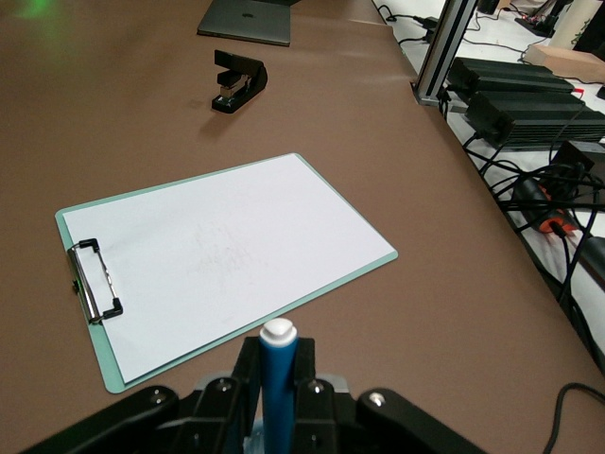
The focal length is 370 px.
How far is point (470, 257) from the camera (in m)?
0.437
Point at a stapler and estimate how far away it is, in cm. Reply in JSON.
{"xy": [242, 80], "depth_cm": 61.1}
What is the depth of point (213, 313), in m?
0.328
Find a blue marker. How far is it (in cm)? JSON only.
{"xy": [278, 338], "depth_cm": 14.3}
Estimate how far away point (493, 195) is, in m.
0.554
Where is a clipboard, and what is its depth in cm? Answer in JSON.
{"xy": [185, 264], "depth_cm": 36.2}
